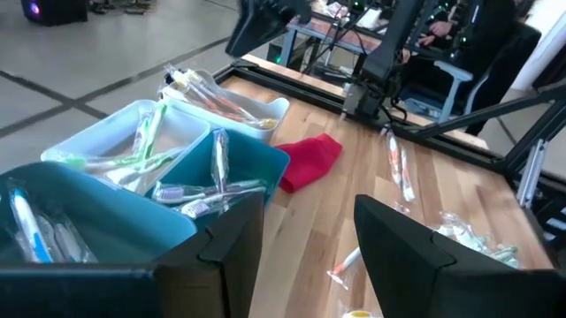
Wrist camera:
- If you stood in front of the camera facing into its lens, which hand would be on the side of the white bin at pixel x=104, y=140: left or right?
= right
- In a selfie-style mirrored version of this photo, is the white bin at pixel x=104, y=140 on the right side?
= yes
